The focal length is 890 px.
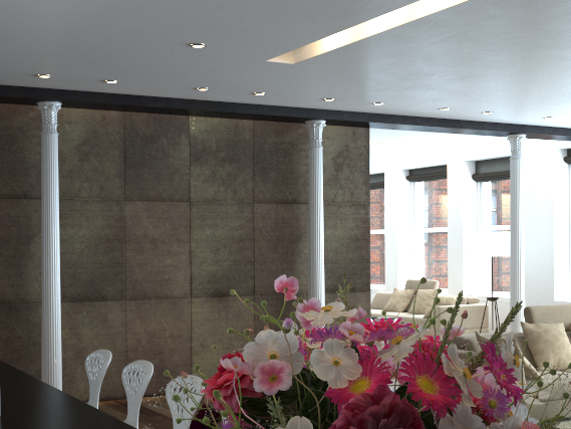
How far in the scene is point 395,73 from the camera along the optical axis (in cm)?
774

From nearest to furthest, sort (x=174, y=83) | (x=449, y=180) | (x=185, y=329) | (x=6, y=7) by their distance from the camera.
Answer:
(x=6, y=7), (x=174, y=83), (x=185, y=329), (x=449, y=180)

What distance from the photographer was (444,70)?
7647 millimetres

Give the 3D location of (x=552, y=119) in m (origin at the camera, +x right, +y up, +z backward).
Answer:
(3.12, 1.11, -10.65)

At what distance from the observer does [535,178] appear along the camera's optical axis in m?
14.2

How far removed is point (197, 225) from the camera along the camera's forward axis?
9.32m

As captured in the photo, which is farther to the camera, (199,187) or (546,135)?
(546,135)

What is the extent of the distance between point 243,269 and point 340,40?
3.55 m

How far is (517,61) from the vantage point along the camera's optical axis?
24.0 feet

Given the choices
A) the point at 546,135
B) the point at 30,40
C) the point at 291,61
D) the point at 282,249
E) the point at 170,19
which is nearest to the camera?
the point at 170,19

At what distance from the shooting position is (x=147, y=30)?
6068mm

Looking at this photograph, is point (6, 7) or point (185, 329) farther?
point (185, 329)

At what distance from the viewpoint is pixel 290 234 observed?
989cm

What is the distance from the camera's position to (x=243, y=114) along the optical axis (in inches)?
362

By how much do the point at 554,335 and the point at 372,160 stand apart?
7467mm

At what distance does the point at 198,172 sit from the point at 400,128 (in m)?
2.58

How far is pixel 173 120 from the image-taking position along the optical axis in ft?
30.3

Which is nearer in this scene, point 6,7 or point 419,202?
point 6,7

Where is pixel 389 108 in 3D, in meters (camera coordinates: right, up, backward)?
(1.11, 1.13, -9.63)

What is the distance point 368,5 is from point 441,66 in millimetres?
2070

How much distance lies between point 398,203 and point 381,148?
12.6 feet

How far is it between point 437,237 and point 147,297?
8770 millimetres

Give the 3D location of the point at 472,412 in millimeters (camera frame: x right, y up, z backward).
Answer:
(218, -231, -1044)
